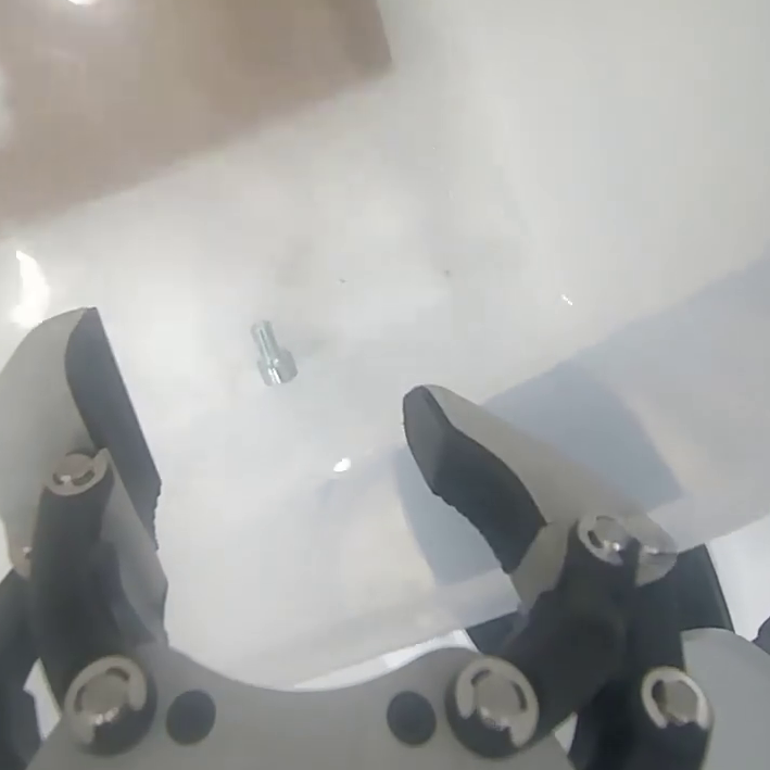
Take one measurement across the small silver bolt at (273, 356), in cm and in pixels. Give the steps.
True span: about 2.4 cm
Edges: (263, 320), (281, 384)
Apparent span = sqrt((281 - 263)^2 + (384 - 320)^2) = 66 px
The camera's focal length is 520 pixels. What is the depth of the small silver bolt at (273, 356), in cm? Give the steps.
Depth = focal length * true span / apparent span = 520 * 2.4 / 66 = 18.9 cm
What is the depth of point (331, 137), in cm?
15.5
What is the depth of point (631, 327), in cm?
17.4
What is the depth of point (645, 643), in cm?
7.3
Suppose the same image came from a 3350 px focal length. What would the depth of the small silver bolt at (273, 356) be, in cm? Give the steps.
Depth = focal length * true span / apparent span = 3350 * 2.4 / 66 = 121.8 cm
